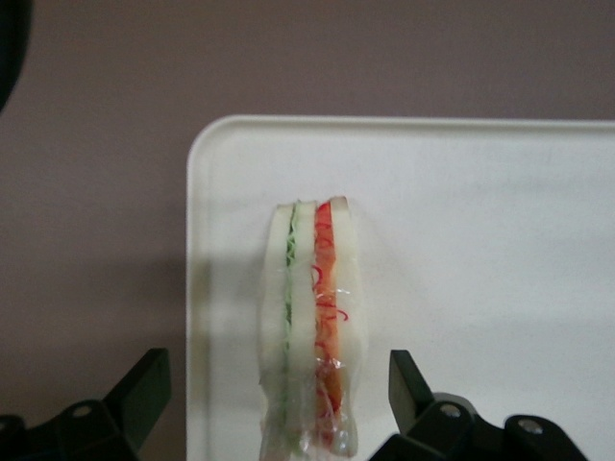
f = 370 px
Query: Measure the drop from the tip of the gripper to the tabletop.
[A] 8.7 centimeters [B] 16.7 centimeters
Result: A
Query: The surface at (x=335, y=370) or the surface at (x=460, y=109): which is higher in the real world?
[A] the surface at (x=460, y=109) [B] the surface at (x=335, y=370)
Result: B
